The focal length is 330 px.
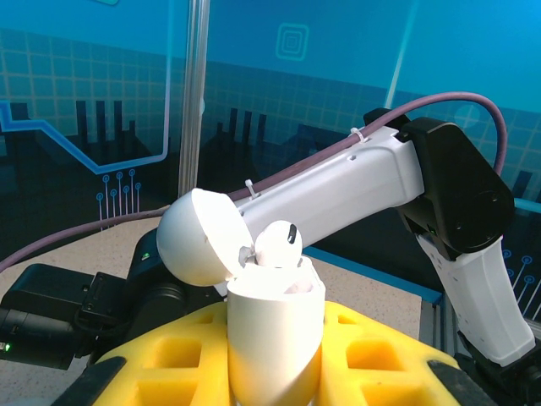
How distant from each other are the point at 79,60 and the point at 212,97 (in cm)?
33.6

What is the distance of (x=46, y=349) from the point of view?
0.767ft

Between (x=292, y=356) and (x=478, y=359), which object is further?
(x=478, y=359)

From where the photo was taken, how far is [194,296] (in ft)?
0.778

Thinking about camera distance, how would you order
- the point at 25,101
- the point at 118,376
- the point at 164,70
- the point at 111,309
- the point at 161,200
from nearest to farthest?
the point at 118,376 < the point at 111,309 < the point at 25,101 < the point at 164,70 < the point at 161,200

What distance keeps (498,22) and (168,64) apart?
0.696 meters

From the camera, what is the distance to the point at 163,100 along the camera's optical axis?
2.708 ft

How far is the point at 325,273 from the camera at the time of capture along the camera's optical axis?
2.421 ft

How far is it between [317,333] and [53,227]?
0.742 metres

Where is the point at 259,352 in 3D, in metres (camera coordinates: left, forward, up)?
(0.002, 0.063, -0.029)

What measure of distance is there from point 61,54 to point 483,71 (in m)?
0.773

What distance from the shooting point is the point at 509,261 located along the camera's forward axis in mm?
672

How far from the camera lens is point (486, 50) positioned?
60.0cm

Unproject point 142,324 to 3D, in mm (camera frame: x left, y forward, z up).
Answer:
(85, 218, -81)

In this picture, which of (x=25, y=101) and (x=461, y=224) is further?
(x=25, y=101)

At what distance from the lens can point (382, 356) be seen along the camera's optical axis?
0.068 meters

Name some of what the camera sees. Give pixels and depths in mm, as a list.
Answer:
- white charging case (275, 330): 62 mm
- white earbud (279, 246): 75 mm

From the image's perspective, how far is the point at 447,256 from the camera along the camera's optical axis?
0.289m
